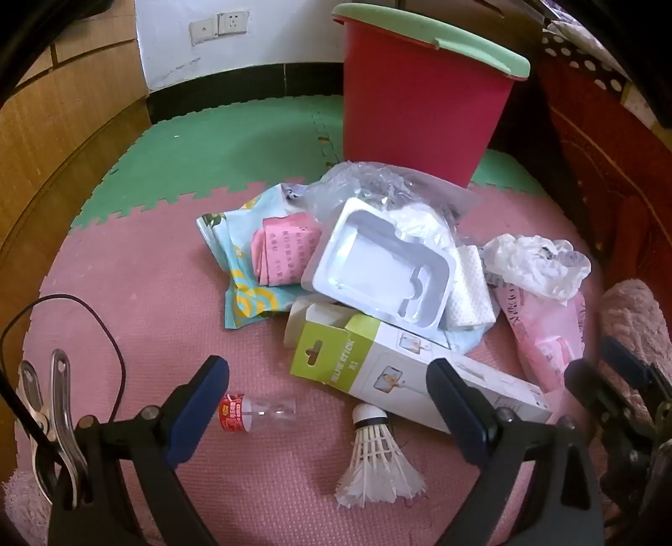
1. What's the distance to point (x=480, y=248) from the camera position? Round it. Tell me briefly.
9 inches.
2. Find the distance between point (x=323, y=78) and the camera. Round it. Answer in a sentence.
The depth is 25 inches.
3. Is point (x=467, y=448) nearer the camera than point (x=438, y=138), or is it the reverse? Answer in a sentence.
Point (x=467, y=448) is the nearer one.
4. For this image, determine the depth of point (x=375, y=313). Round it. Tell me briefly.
Maybe 8 inches.
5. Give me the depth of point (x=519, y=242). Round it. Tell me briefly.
Roughly 8 inches from the viewpoint.
